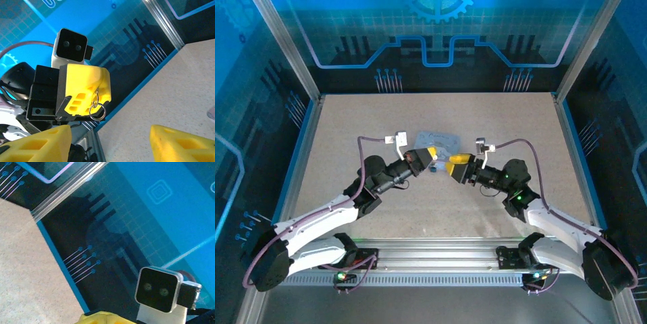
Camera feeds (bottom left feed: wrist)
What's the range from the camera to the rounded square symbol at 160,191?
73.1 cm
Distance between the rounded square symbol at 160,191 and pixel 6,211 please
56.5 cm
Does the gap between the lens and the blue wall panel at 200,168 exceed 200 cm?
No
